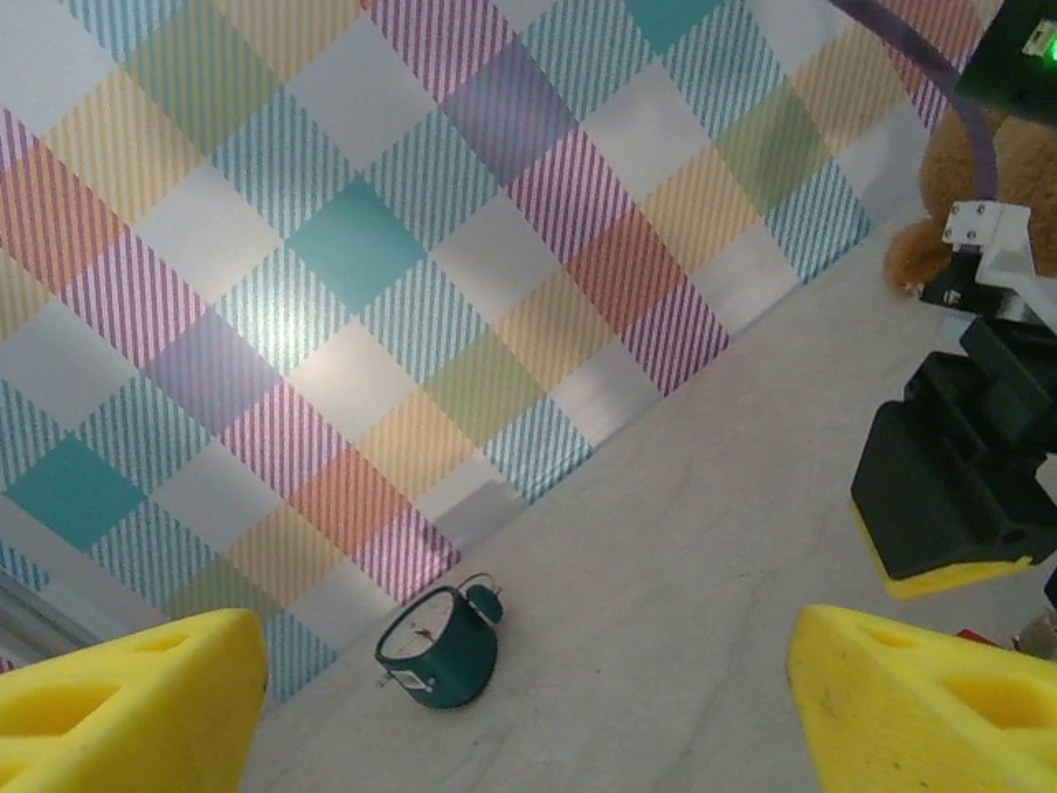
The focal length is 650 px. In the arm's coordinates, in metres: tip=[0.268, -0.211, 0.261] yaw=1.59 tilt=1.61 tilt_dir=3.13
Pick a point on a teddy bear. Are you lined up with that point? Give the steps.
Teddy bear: pixel (1026, 144)
Spot straight below the gripper: below the image
Offset right in the image ≈ 0.260 m
Offset up in the image ≈ 0.308 m
Image right, in the arm's axes = (cos(yaw), sin(yaw)) = (cos(1.59), sin(1.59)) = (-0.019, 1.000)
Image up, in the arm's axes = (-sin(yaw), cos(yaw)) = (-1.000, -0.019)
Move = offset right * image right + offset up * image up = 0.260 * (-0.019, 1.000) + 0.308 * (-1.000, -0.019) = (-0.313, 0.254) m
Target = tip + move = (0.268, -0.211) + (-0.313, 0.254) = (-0.045, 0.043) m
Length of the move = sqrt((-0.313)^2 + 0.254^2) = 0.403 m
Lined up (within 0.02 m)? 0.403 >= 0.02, so no
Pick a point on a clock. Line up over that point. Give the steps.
Clock: pixel (438, 648)
Spot straight below the gripper: below the image
Offset right in the image ≈ -0.216 m
Offset up in the image ≈ 0.292 m
Image right, in the arm's axes = (cos(yaw), sin(yaw)) = (cos(1.59), sin(1.59)) = (-0.019, 1.000)
Image up, in the arm's axes = (-sin(yaw), cos(yaw)) = (-1.000, -0.019)
Move = offset right * image right + offset up * image up = -0.216 * (-0.019, 1.000) + 0.292 * (-1.000, -0.019) = (-0.288, -0.222) m
Target = tip + move = (0.268, -0.211) + (-0.288, -0.222) = (-0.020, -0.433) m
Length of the move = sqrt((-0.288)^2 + (-0.222)^2) = 0.364 m
Lined up to begin with (within 0.02 m)? 0.364 >= 0.02, so no
